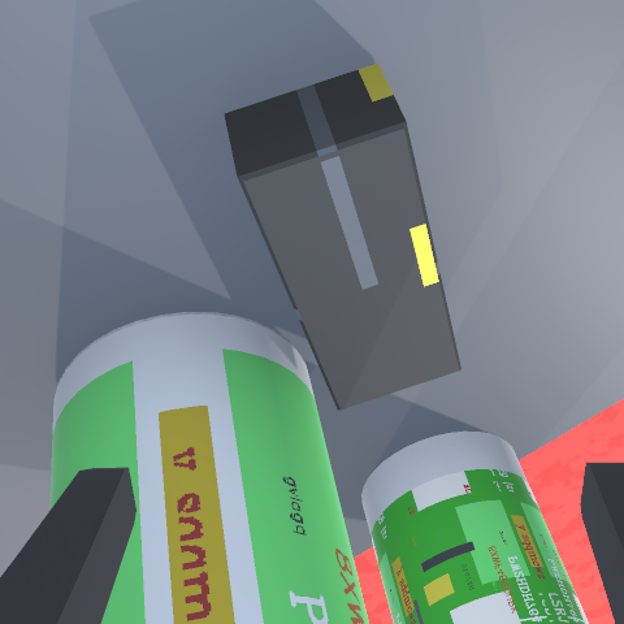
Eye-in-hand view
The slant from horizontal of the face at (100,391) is 90 degrees.
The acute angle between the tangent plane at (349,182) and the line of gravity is 90 degrees.
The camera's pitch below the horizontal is 44 degrees.
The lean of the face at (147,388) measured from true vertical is 0 degrees.
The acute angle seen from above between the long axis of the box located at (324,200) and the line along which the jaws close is 78 degrees.
